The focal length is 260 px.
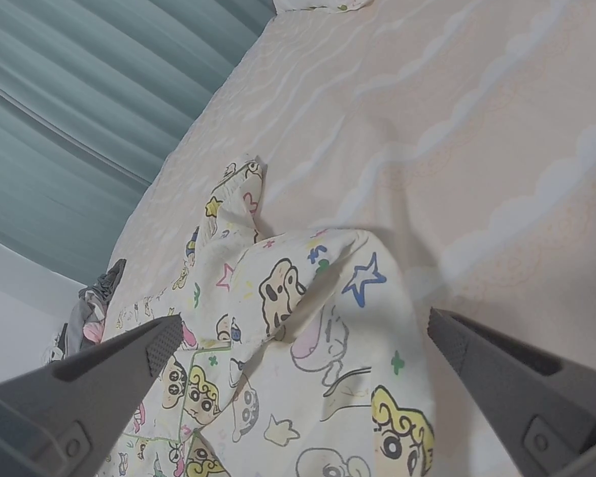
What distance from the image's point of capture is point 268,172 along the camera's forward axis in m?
0.277

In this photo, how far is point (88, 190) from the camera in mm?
1513

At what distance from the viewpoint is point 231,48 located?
43.75 inches

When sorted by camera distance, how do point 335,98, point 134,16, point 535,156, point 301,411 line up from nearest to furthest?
point 535,156 → point 301,411 → point 335,98 → point 134,16

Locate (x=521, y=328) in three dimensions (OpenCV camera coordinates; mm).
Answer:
(84, 38, 82)

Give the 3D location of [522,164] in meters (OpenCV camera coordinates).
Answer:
(0.107, -0.030, 0.097)

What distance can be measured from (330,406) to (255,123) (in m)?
0.382

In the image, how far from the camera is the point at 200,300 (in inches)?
8.45

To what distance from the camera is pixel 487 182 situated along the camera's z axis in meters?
0.109

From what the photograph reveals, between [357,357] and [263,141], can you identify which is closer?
[357,357]

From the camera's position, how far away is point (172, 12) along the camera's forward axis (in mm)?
907

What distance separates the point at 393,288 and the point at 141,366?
9.6cm

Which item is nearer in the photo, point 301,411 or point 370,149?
point 301,411

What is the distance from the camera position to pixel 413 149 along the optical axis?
148mm

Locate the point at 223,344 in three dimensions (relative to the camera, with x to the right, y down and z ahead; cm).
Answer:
(-5.6, 8.3, 19.7)

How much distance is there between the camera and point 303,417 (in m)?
0.130

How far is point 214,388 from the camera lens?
0.195 m

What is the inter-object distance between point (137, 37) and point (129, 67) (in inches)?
6.75

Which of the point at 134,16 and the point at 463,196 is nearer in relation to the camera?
the point at 463,196

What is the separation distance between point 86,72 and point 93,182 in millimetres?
748

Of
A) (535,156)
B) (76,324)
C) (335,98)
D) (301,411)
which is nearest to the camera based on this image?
(535,156)

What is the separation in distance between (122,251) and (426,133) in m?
1.256

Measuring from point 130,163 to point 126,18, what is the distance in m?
0.873
